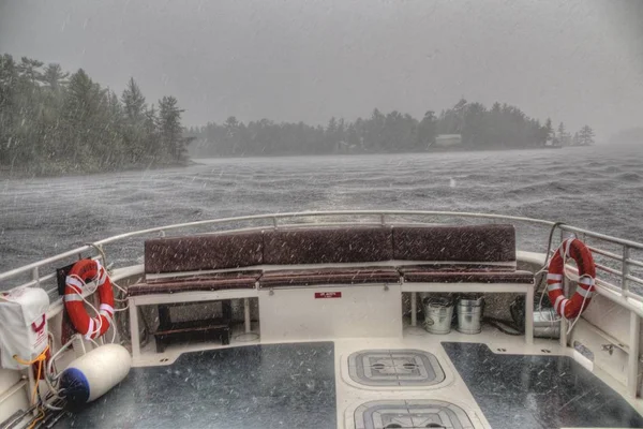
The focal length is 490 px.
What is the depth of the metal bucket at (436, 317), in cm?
392.0
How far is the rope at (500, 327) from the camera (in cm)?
407.4
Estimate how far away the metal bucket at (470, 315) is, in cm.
392.0
